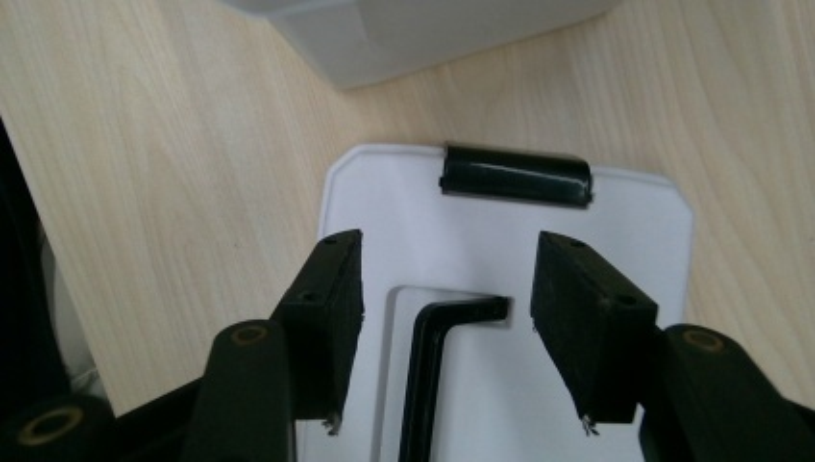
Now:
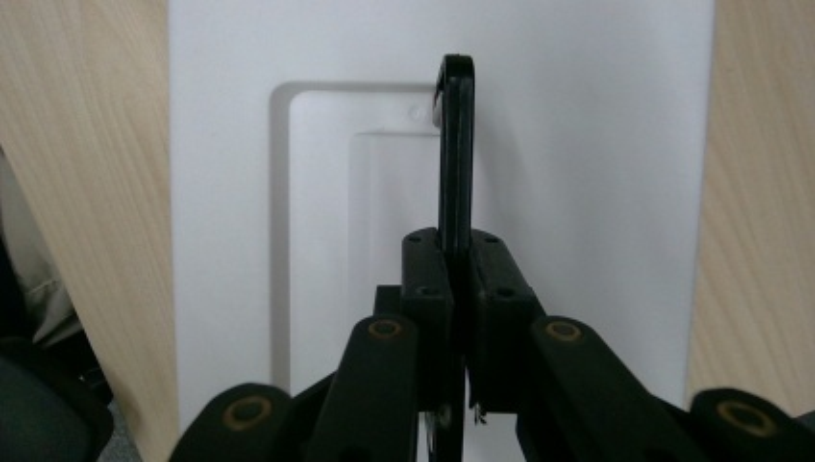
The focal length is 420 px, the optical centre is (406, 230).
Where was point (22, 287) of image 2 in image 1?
[68, 375]
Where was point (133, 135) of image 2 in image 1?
[192, 281]
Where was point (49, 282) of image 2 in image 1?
[93, 370]
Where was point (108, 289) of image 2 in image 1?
hidden
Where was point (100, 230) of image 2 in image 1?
[155, 371]
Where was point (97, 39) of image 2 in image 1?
[162, 186]
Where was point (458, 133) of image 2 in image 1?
moved
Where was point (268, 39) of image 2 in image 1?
[335, 211]
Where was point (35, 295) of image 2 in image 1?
[80, 382]
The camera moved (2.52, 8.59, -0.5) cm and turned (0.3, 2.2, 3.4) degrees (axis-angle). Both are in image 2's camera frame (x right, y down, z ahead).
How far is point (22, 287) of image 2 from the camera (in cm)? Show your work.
Match in image 1: (68, 375)
Lens distortion: small
Corrected for the turn = (68, 375) rotated by (-0.3, -2.2, -3.4) degrees = (50, 403)
Shift in y = 403 − 287 = 116 px
Pixels from centre = 403 − 230 = 173 px
Depth = (focal length × move down − pixels from centre × move ahead) ÷ shift = (420 × 8.59 − 173 × (-0.5)) ÷ 116 = (3607.8 − (-86.5)) ÷ 116 = 3694.3 ÷ 116 = 31.8 cm
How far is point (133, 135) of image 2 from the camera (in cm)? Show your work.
Match in image 1: (192, 281)
Lens distortion: small
Corrected for the turn = (192, 281) rotated by (-0.3, -2.2, -3.4) degrees = (175, 298)
Shift in y = 298 − 135 = 163 px
Pixels from centre = 298 − 230 = 68 px
Depth = (focal length × move down − pixels from centre × move ahead) ÷ shift = (420 × 8.59 − 68 × (-0.5)) ÷ 163 = (3607.8 − (-34)) ÷ 163 = 3641.8 ÷ 163 = 22.3 cm
